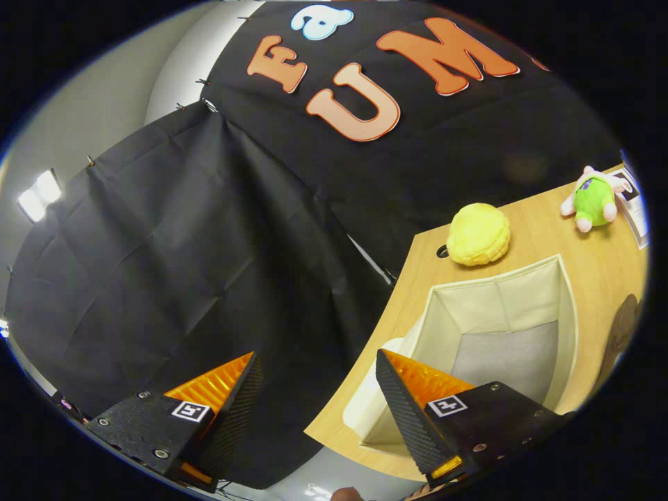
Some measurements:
Input: Tell me if the surface at (432, 311) is farther away than the surface at (281, 295). True or false?
Output: False.
Input: Estimate how far from the lens the surface at (369, 248) is.
Output: Approximately 116.4 centimetres.
Input: What is the distance between the surface at (209, 323) and the surface at (432, 311), measured point to point?
Output: Approximately 74.5 centimetres.
Input: Is the surface at (347, 336) nearer the camera than the surface at (439, 117), or is it the reverse?
Output: The surface at (439, 117).
Input: What depth does the camera see the surface at (209, 323) at?
Output: Approximately 70.2 centimetres.
Input: Let me know the depth of the surface at (301, 215).
Output: Approximately 94.8 centimetres.
Input: Roughly how far is the surface at (347, 336) from the surface at (281, 295) in the actual scene?
Output: Approximately 40.9 centimetres.
